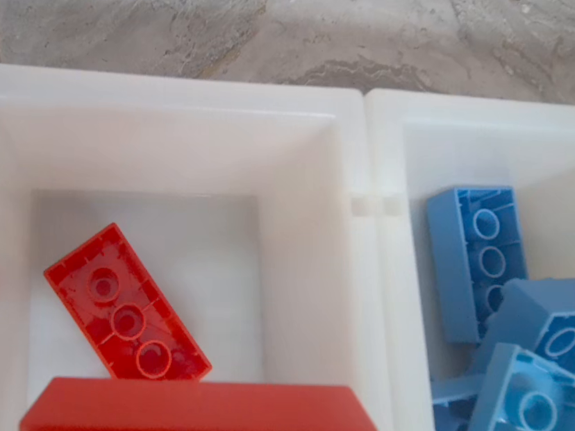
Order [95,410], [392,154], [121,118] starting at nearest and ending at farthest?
[95,410] → [121,118] → [392,154]

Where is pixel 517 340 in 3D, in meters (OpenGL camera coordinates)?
(0.085, -0.045, -0.197)

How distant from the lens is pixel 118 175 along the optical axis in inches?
6.91

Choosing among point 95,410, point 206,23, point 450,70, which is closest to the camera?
point 95,410

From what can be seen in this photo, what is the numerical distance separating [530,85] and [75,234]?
0.258m

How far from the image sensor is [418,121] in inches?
6.31

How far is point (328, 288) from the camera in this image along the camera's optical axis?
150 millimetres

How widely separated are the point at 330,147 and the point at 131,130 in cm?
6.2

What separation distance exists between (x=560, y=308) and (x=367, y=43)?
0.485 ft

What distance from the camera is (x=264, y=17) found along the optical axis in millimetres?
243

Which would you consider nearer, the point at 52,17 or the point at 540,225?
the point at 52,17

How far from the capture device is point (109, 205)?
191 mm

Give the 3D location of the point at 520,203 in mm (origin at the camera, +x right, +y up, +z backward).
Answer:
(102, 4, -240)

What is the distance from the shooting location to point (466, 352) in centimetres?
23.5

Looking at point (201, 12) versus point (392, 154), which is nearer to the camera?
point (392, 154)

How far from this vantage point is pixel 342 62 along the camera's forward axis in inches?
10.02

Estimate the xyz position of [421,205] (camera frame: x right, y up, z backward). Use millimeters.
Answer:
(61, 4, -245)

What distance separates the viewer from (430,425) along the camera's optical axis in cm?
13.8

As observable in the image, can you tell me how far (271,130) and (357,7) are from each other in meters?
0.143

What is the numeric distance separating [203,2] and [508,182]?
0.527 ft

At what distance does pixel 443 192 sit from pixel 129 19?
164mm

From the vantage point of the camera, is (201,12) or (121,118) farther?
(201,12)

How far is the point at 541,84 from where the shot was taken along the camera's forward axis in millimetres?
300
